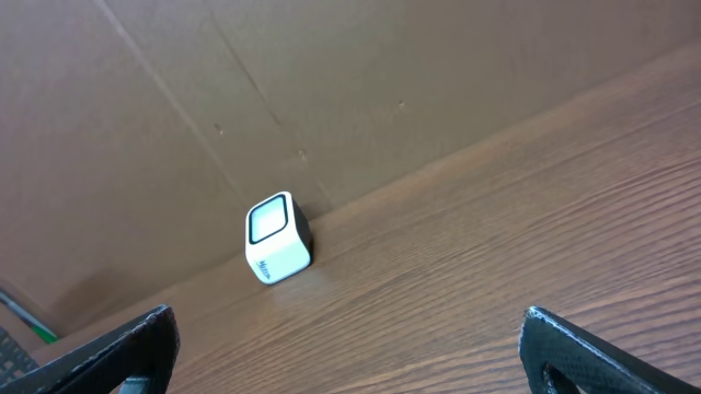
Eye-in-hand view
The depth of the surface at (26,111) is 24.6 in.
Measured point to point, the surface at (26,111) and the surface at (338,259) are 24.4 in apart.
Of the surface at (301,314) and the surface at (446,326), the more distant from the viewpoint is the surface at (301,314).
